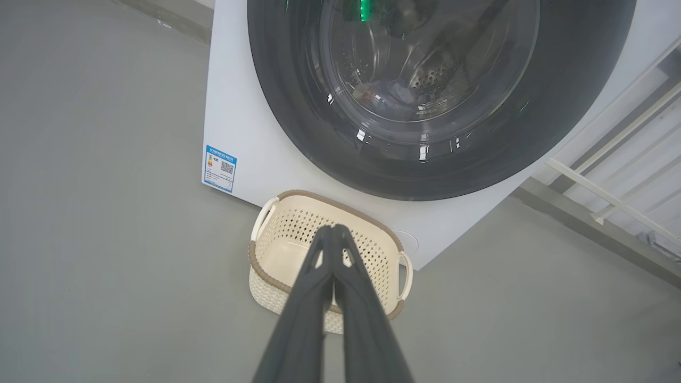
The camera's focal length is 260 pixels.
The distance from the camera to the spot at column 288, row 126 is 42.3 cm.
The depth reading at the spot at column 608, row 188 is 122.0 cm.
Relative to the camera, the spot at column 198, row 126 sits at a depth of 72.0 cm.
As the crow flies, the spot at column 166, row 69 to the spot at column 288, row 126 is 67.2 cm.
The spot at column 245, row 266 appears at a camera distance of 51.8 cm.
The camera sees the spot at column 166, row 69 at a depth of 81.5 cm.
